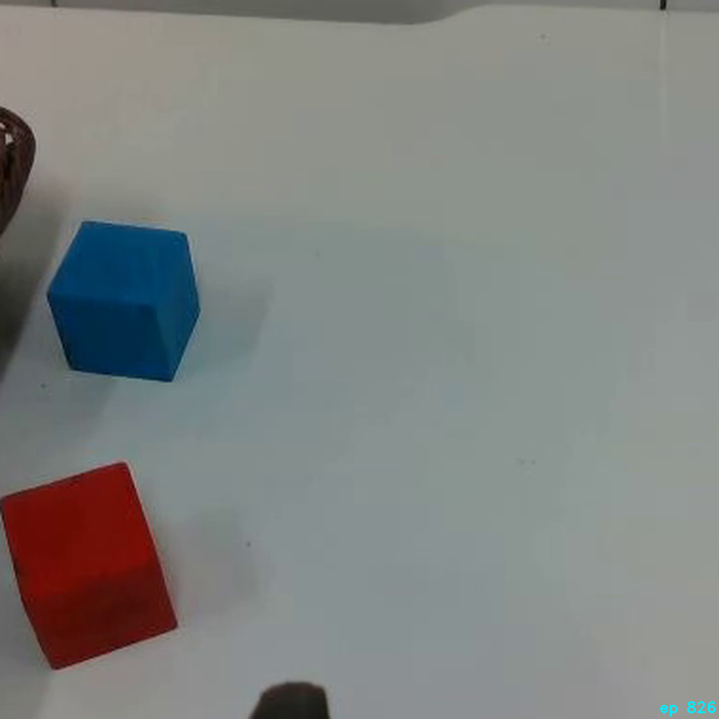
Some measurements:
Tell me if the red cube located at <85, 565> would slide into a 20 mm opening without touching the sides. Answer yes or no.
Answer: no
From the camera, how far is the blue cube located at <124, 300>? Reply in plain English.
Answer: It's roughly 489 mm from the lens.
